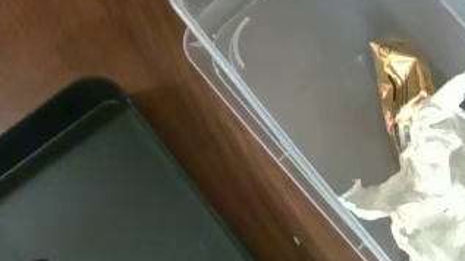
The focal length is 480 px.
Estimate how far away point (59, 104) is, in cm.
31.5
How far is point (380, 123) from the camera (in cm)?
35.8
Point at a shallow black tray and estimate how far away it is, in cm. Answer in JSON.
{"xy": [74, 194], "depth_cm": 33.6}
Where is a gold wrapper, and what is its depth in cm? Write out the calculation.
Pixel: (402, 69)
Opposite edges: (379, 98), (433, 86)
Size in pixels = √((433 − 379)² + (98 − 86)²) = 55 px
Real size ≈ 3.9 cm
Distance = focal length × real size ÷ size in pixels = 480 × 3.9 ÷ 55 = 34.0 cm
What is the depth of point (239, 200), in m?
0.345
